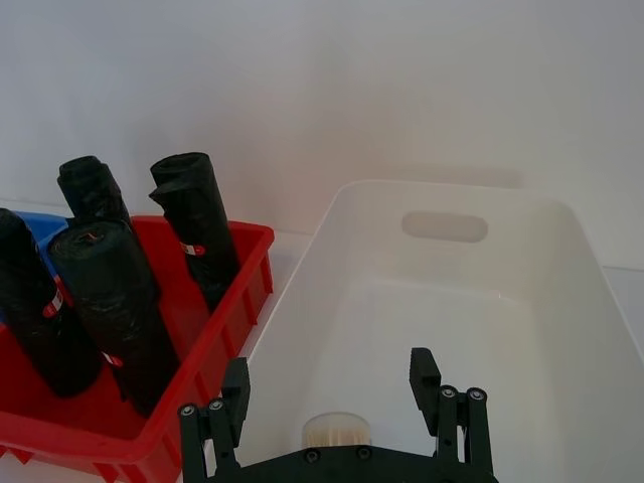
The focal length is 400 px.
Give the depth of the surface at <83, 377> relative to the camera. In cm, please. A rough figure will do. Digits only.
33

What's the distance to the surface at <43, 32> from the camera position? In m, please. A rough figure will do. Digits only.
0.45

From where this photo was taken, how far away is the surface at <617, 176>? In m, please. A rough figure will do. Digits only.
0.37

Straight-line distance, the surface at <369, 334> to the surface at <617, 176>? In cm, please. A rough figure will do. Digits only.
27

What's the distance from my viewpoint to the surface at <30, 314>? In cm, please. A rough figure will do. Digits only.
28

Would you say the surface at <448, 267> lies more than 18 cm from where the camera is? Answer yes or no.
Yes.

